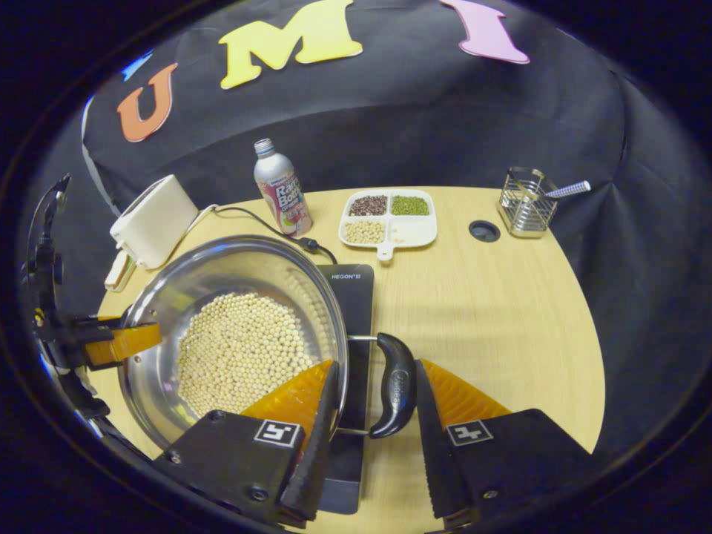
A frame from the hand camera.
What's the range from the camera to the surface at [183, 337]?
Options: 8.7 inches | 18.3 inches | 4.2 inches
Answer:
8.7 inches
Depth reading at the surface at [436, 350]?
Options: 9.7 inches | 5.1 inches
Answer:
9.7 inches
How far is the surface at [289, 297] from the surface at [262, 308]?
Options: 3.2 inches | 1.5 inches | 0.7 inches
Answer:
1.5 inches
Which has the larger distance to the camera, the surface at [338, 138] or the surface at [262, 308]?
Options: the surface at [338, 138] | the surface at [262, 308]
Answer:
the surface at [338, 138]
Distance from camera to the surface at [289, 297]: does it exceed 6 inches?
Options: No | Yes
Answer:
Yes
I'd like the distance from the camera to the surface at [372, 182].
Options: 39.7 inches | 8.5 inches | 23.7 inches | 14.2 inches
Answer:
23.7 inches
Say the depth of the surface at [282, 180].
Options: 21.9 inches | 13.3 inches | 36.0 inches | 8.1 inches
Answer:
13.3 inches
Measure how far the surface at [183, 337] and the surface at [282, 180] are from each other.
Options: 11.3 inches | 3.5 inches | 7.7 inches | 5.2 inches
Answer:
11.3 inches
